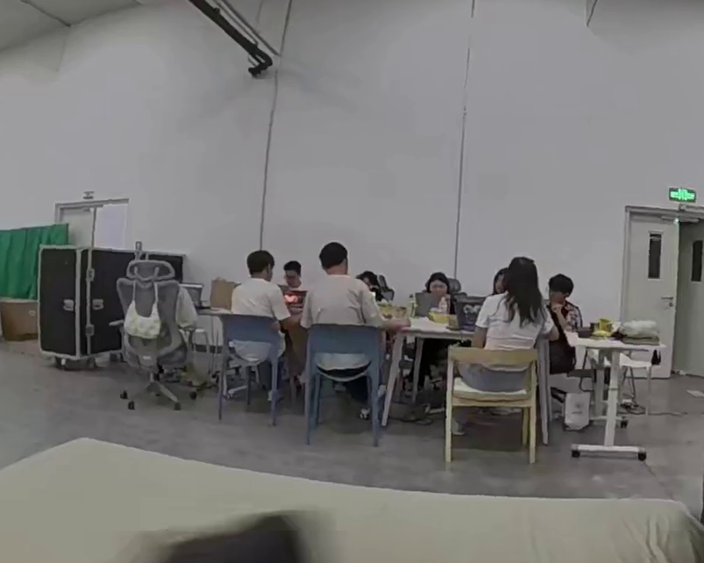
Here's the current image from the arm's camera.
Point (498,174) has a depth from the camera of 585.2 centimeters.
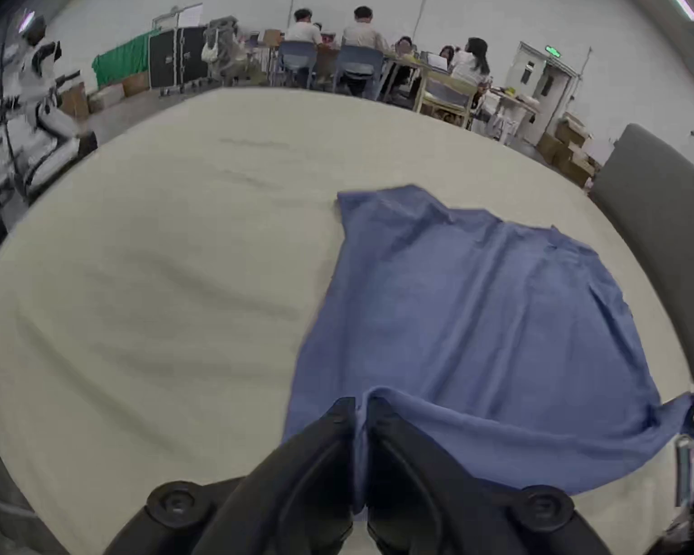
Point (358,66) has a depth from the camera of 213.5 centimeters.
